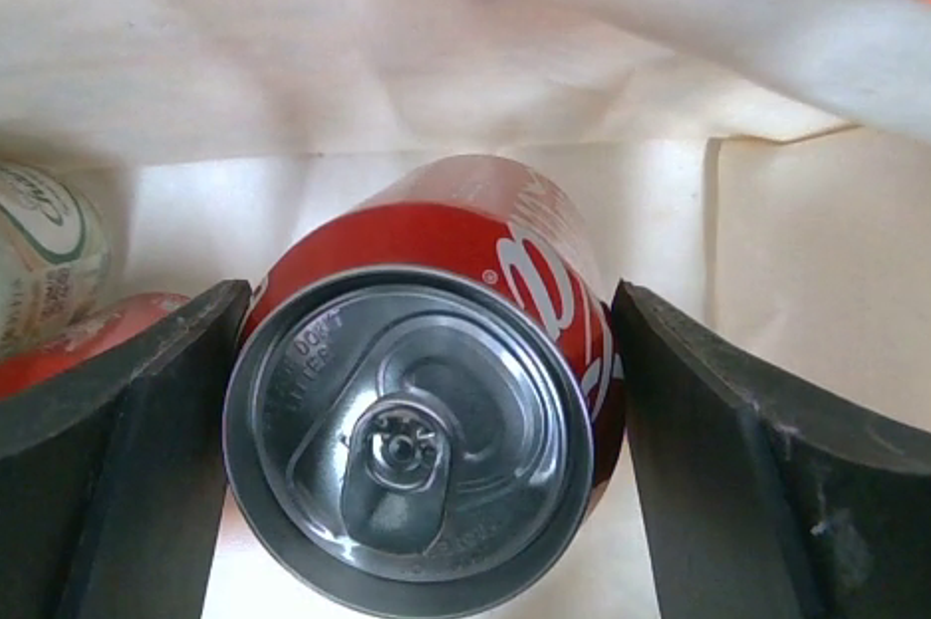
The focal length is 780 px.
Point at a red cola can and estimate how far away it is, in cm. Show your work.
Pixel: (423, 411)
Edges: (363, 205), (479, 609)
Apparent size = √((479 - 363)² + (609 - 205)²) = 420 px
Actual size ≈ 6.2 cm
Distance from the camera = focal length · actual size / apparent size = 780 · 6.2 / 420 = 11.5 cm
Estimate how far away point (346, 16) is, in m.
0.163
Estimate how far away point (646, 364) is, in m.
0.125
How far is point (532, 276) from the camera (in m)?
0.113
